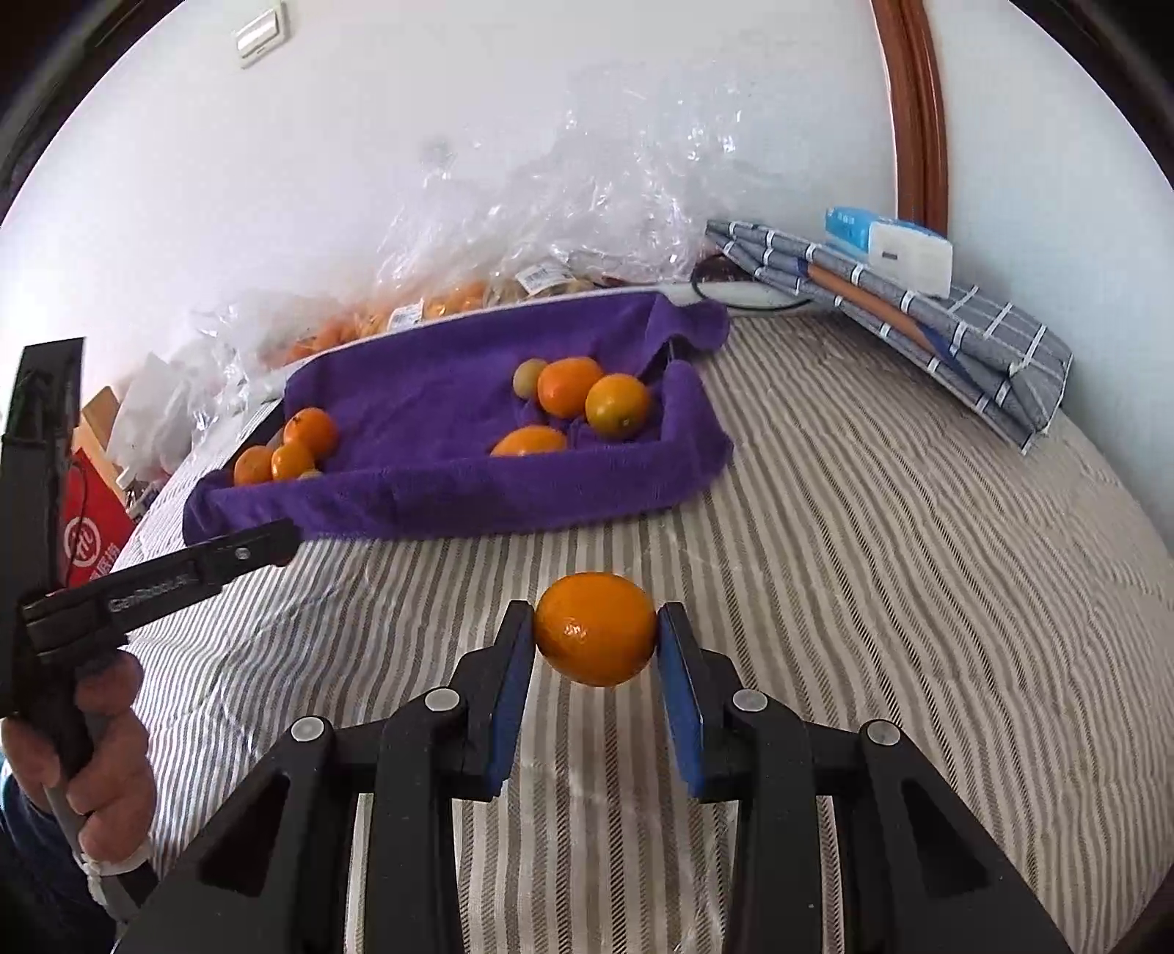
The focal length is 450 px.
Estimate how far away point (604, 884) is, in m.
0.098
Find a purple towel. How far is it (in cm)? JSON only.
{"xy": [422, 402], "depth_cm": 31.3}
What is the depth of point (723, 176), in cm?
29.9
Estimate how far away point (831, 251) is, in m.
0.263
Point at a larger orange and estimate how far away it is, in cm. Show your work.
Location: (593, 621)
Edges: (595, 572), (595, 686)
Apparent size = 686 - 572 = 114 px
Actual size ≈ 3.0 cm
Depth = focal length × actual size / apparent size = 450 × 3.0 / 114 = 11.8 cm
